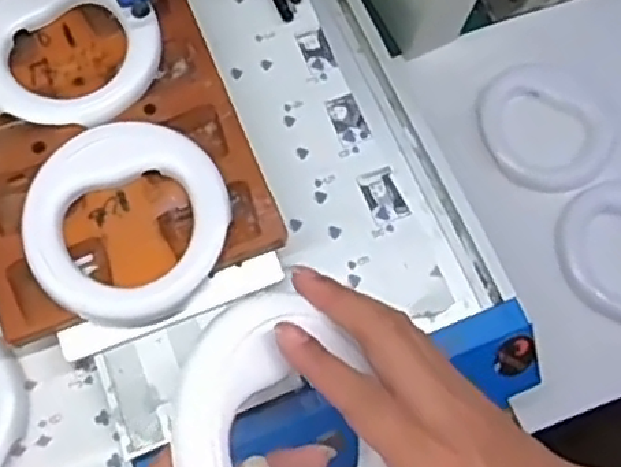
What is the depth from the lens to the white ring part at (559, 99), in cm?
77.9
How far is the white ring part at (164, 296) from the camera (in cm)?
51.7
